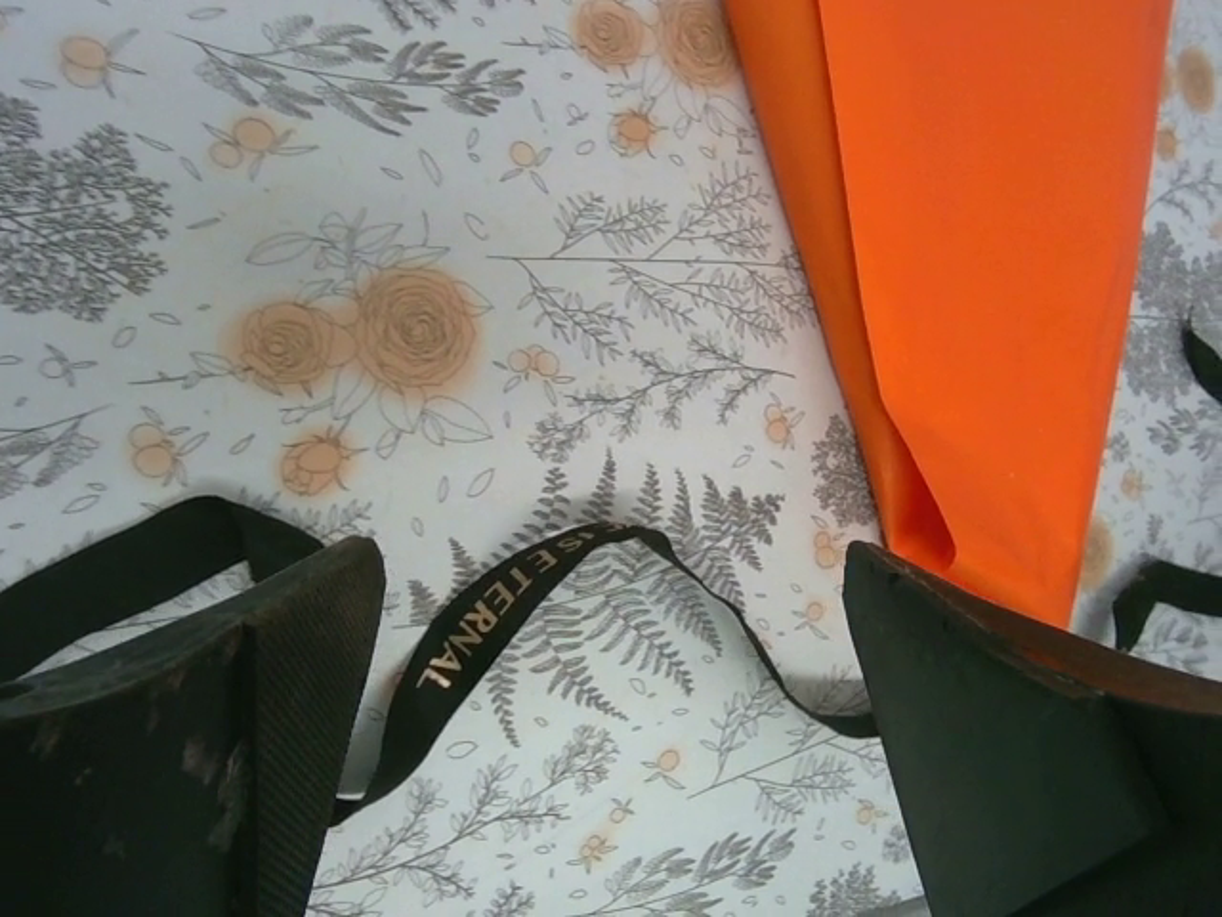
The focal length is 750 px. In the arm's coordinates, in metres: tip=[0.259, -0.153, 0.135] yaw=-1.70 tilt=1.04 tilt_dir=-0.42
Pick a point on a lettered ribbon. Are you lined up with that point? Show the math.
Lettered ribbon: at (470, 623)
Where the gripper would land if it went straight down: (459, 545)
Error right in the image ≈ 0.002 m
Error up in the image ≈ -0.026 m
Image right, in the arm's axes = (cos(yaw), sin(yaw)) = (cos(-1.70), sin(-1.70)) = (-0.129, -0.992)
Image up, in the arm's axes = (-sin(yaw), cos(yaw)) = (0.992, -0.129)
Move = error right * image right + error up * image up = 0.002 * (-0.129, -0.992) + (-0.026) * (0.992, -0.129) = (-0.026, 0.001) m
Target = tip + move = (0.259, -0.153) + (-0.026, 0.001) = (0.233, -0.152) m
Distance to move = sqrt((-0.026)^2 + 0.001^2) = 0.026 m
Lined up (within 0.02 m)? 0.026 >= 0.02, so no
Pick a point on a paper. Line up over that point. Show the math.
Paper: at (991, 247)
Where the gripper would land if it went straight down: (459, 545)
Error right in the image ≈ 0.217 m
Error up in the image ≈ 0.128 m
Image right, in the arm's axes = (cos(yaw), sin(yaw)) = (cos(-1.70), sin(-1.70)) = (-0.129, -0.992)
Image up, in the arm's axes = (-sin(yaw), cos(yaw)) = (0.992, -0.129)
Move = error right * image right + error up * image up = 0.217 * (-0.129, -0.992) + 0.128 * (0.992, -0.129) = (0.099, -0.232) m
Target = tip + move = (0.259, -0.153) + (0.099, -0.232) = (0.358, -0.385) m
Distance to move = sqrt(0.099^2 + (-0.232)^2) = 0.252 m
Lined up already (within 0.02 m)? 0.252 >= 0.02, so no
